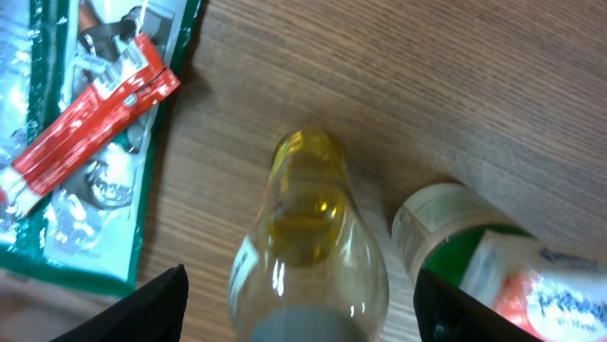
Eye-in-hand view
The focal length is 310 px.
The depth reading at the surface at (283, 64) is 186 mm.
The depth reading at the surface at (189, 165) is 209 mm.
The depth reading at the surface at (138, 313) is 67 mm.
